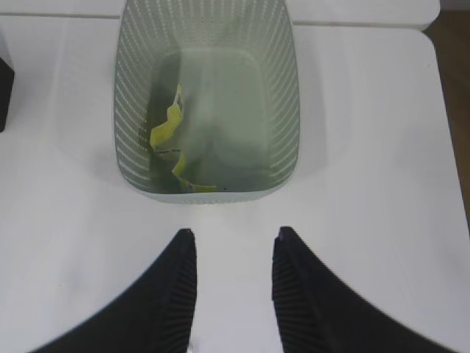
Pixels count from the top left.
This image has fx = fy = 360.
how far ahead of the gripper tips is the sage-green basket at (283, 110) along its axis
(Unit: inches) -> 9.4
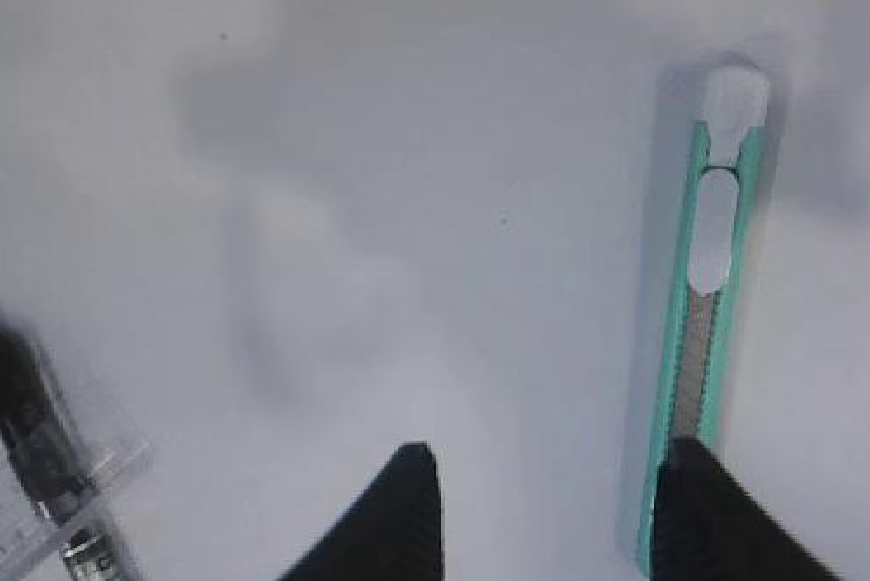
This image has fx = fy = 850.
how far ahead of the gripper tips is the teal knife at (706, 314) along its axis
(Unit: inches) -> 3.0
